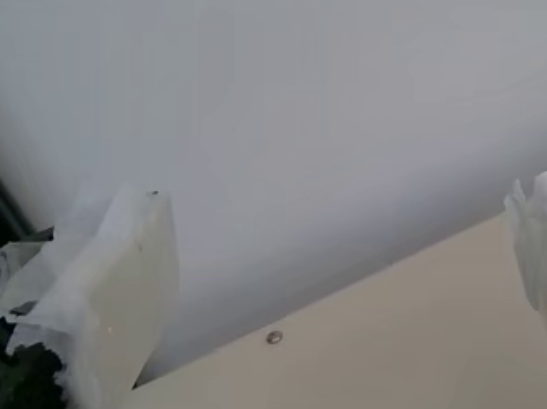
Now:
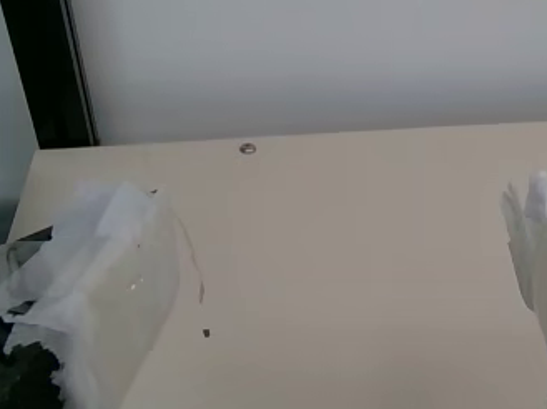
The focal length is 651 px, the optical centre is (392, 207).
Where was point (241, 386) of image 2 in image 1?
out of view
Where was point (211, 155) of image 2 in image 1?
[257, 361]
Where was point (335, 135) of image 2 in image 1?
[366, 290]
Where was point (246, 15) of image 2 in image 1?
[241, 215]
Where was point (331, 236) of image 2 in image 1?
out of view
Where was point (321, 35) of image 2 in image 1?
[318, 202]
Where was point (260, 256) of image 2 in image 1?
out of view
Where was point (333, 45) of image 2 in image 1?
[332, 206]
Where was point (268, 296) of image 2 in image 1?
out of view
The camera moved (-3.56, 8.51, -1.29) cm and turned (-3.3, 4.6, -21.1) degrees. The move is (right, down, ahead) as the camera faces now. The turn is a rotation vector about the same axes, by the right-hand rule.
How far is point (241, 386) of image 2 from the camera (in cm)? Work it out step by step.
Match in image 1: out of view, so can't triangulate
Depth ≈ 37.1 cm
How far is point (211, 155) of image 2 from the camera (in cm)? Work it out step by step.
Match in image 1: (257, 361)
Lens distortion: small
Without the rotation = (257, 361) rotated by (3.3, -4.6, 21.1) degrees = (164, 257)
Disparity in y = 257 - 155 = 102 px
Pixels from centre = 257 - 207 = 50 px
Depth = (focal length * move down - pixels from centre * move ahead) / disparity = (651 * 8.51 - 50 * (-1.29)) / 102 = (5540.01 - (-64.5)) / 102 = 5604.51 / 102 = 54.9 cm
